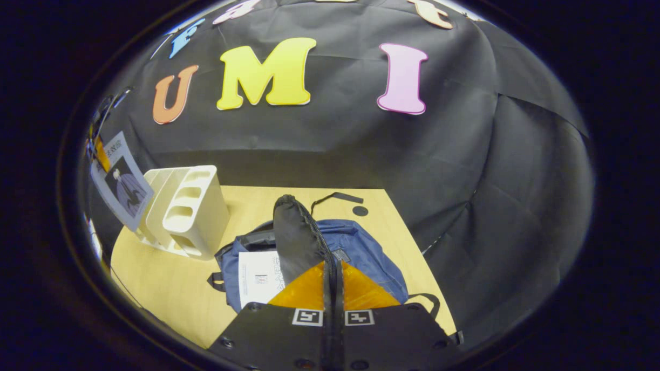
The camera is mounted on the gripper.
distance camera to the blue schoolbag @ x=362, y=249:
406 millimeters
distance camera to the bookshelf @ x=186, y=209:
345 millimeters
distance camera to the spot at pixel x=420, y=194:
703 millimeters
